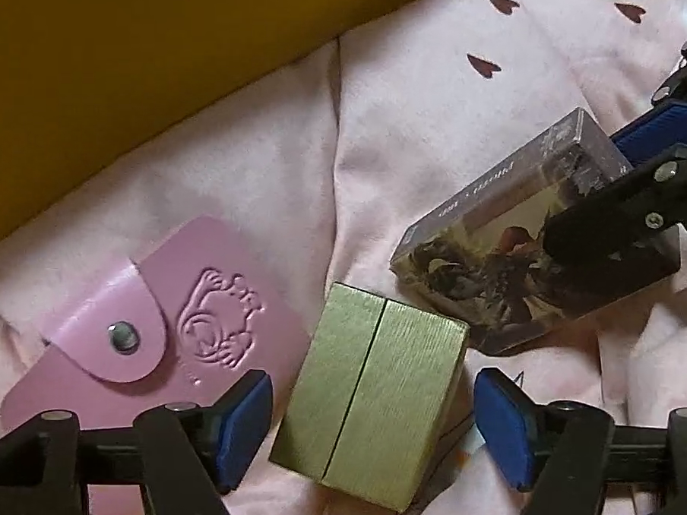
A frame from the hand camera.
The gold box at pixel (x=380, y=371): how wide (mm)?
approx. 43 mm
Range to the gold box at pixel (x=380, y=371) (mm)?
approx. 159 mm
